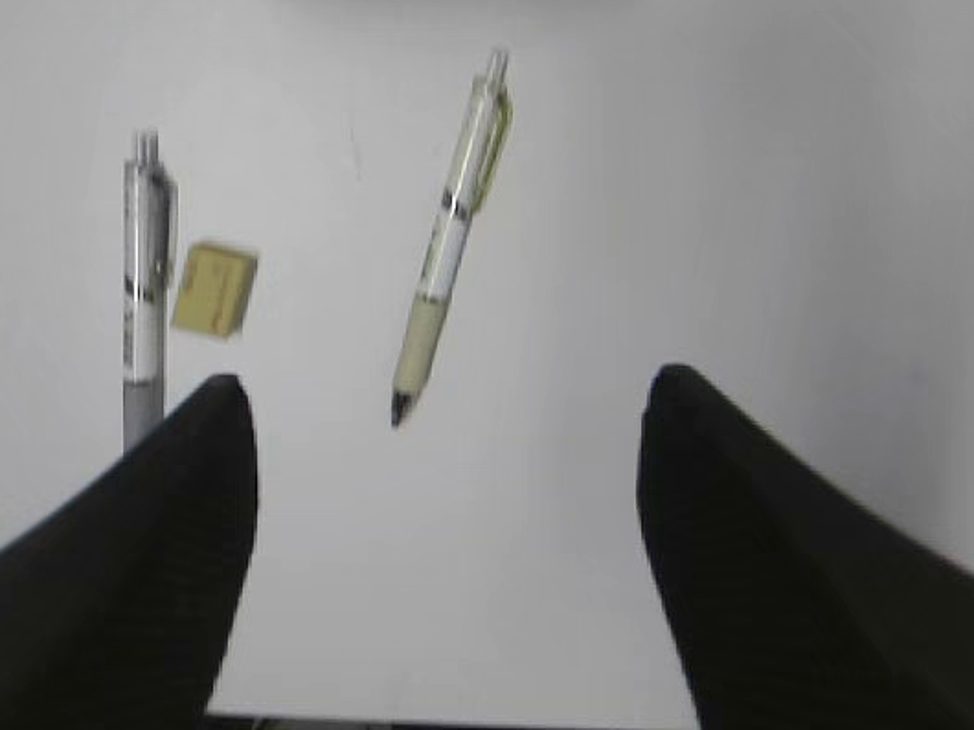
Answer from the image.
Q1. Panning which way, right or left, would bring the eraser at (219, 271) through the centre of the view before it exits?
A1. left

Q2. To come at the eraser from its side facing away from the gripper, should you approach it from its right or left, in the camera's view?
A2. left

